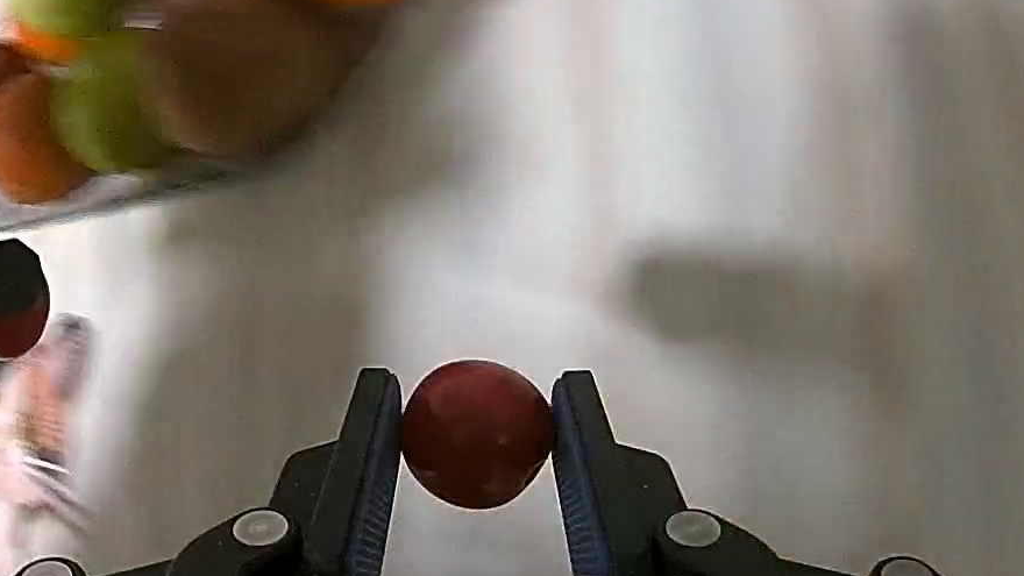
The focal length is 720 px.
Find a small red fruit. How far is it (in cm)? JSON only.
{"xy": [475, 422], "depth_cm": 11.1}
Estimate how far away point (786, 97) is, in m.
0.205
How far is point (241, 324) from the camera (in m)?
0.245
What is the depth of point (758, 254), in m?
0.195
